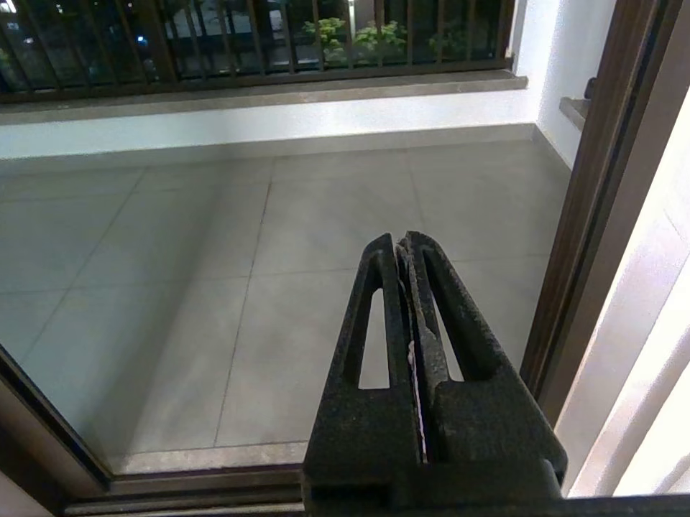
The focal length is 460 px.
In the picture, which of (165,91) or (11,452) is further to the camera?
(165,91)

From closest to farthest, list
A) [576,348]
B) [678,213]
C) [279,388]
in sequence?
[678,213] < [576,348] < [279,388]

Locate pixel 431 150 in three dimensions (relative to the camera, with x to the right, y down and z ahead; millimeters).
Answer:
(371, -462, 1961)

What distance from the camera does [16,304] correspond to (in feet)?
4.691

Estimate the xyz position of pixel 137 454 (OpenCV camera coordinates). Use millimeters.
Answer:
(-468, 445, 1056)

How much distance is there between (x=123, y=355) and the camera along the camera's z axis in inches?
49.66

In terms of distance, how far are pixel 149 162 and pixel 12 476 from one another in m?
1.409

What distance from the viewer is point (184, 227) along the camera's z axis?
65.24 inches

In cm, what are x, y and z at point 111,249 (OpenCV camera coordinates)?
(-79.3, -3.0, 159.6)

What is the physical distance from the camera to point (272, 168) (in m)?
1.909

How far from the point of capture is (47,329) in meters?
1.346

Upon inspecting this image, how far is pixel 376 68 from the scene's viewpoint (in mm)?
2052

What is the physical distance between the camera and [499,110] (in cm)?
205.8

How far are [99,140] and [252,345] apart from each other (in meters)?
1.289

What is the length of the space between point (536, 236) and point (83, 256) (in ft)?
4.994

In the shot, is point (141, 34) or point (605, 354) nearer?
point (605, 354)

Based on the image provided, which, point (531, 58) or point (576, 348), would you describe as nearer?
point (576, 348)

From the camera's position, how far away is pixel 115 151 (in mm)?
1989

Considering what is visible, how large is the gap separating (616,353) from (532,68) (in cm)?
176.0

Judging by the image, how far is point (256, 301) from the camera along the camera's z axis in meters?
1.373

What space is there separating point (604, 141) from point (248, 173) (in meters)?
1.534

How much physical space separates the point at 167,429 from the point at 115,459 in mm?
121

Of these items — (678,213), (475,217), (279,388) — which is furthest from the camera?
(475,217)
